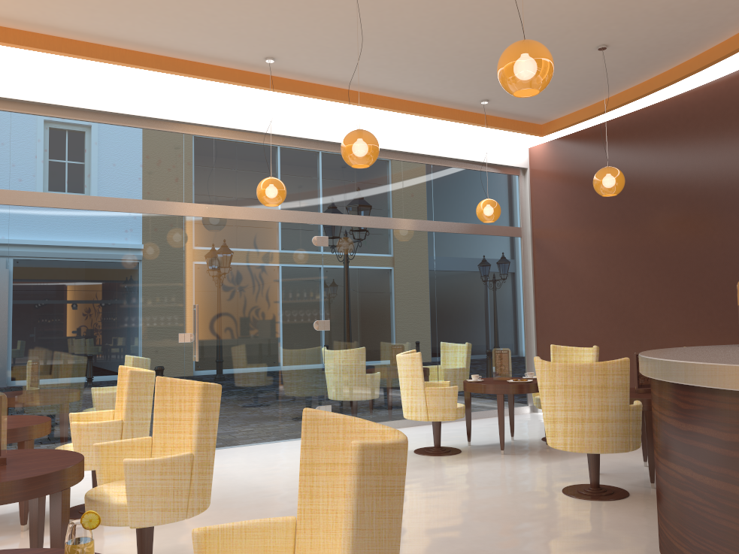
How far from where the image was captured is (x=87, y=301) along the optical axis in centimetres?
660

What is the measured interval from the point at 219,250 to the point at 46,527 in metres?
3.51

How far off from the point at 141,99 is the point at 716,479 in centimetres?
625

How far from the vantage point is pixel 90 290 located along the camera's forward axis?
6623mm

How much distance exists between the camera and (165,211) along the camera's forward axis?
704 centimetres

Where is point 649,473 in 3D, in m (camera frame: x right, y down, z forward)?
(2.13, 1.50, 5.05)

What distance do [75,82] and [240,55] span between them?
5.39 ft

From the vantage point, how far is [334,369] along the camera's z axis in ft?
25.9

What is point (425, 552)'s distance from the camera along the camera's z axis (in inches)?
148

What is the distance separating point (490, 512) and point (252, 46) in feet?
15.4

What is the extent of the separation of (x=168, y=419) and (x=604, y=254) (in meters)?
6.26

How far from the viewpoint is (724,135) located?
22.7 ft

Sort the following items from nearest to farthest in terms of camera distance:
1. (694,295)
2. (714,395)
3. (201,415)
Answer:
(714,395), (201,415), (694,295)

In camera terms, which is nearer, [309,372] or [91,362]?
[91,362]

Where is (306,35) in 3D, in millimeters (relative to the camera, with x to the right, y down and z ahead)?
(-590, -2255, 6234)

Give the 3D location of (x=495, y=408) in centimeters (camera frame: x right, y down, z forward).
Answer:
(171, 180, 909)

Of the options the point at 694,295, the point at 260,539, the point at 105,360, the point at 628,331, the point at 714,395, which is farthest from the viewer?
the point at 628,331

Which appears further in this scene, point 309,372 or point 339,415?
point 309,372

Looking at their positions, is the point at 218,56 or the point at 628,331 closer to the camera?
the point at 218,56

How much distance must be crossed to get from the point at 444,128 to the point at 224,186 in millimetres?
3159

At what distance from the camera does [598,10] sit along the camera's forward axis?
230 inches

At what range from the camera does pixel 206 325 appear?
7177mm

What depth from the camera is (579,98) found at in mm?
8137
